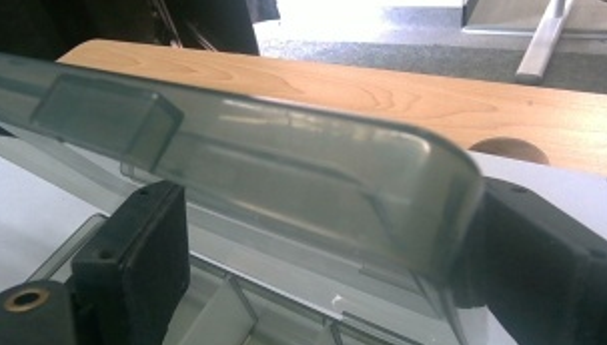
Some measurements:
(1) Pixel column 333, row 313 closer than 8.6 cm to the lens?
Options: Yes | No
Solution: No
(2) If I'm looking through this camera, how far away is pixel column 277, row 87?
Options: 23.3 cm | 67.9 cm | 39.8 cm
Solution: 39.8 cm
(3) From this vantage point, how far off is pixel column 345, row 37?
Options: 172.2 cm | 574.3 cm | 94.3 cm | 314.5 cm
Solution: 172.2 cm
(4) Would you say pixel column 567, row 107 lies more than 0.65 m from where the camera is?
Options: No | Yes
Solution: No
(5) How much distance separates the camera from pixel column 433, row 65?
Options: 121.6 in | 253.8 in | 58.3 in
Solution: 58.3 in
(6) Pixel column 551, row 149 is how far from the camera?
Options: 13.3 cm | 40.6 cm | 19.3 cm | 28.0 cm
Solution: 28.0 cm
